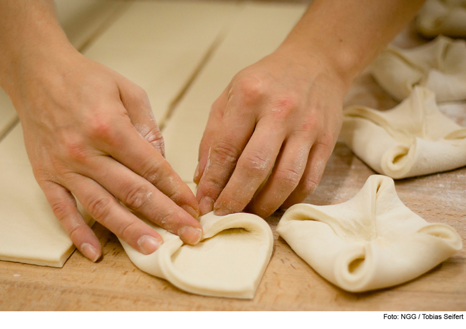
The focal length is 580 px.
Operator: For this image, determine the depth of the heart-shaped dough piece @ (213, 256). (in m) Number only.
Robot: 0.453
